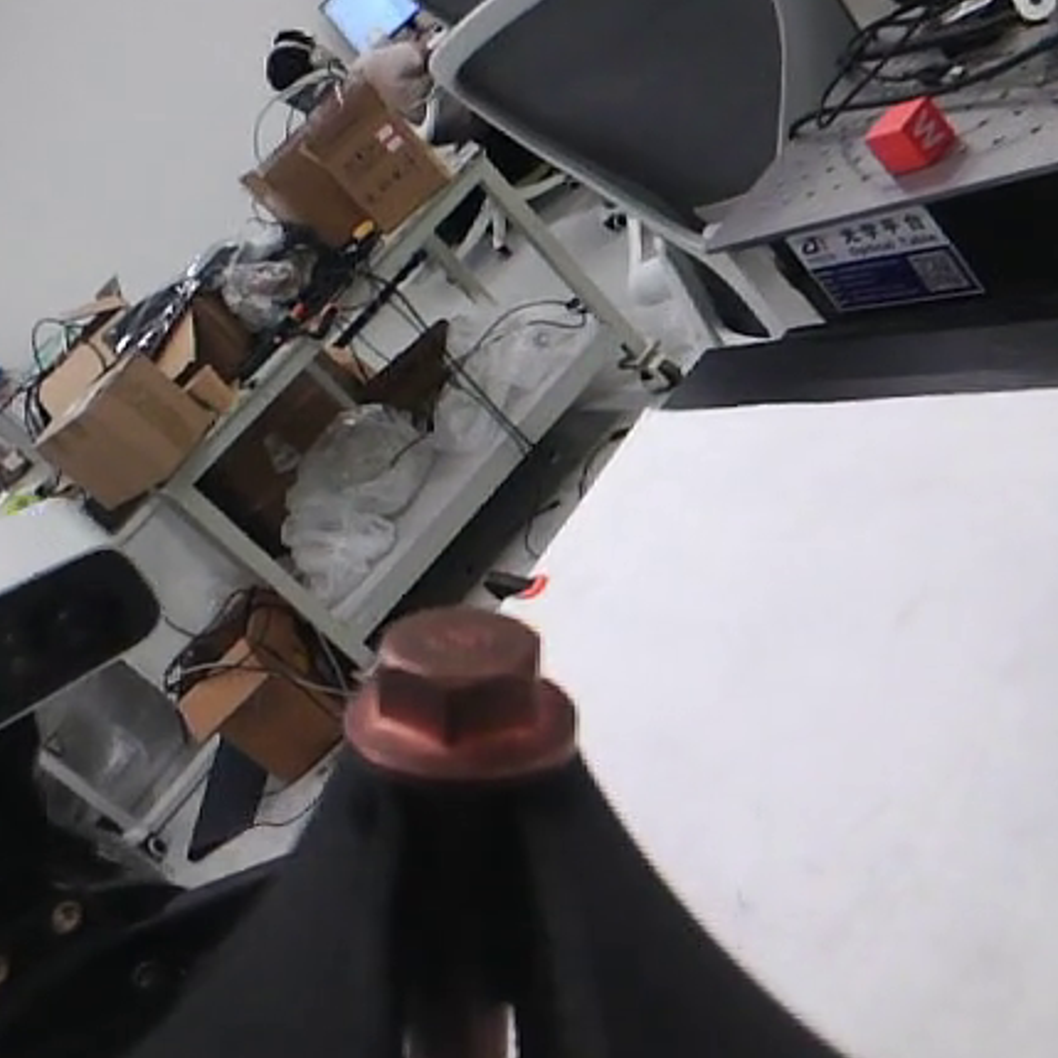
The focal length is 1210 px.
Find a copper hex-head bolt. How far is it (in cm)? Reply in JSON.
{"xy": [455, 706], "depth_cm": 9.4}
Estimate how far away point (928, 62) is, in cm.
76.0
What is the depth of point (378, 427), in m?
2.466
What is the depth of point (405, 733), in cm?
9.6
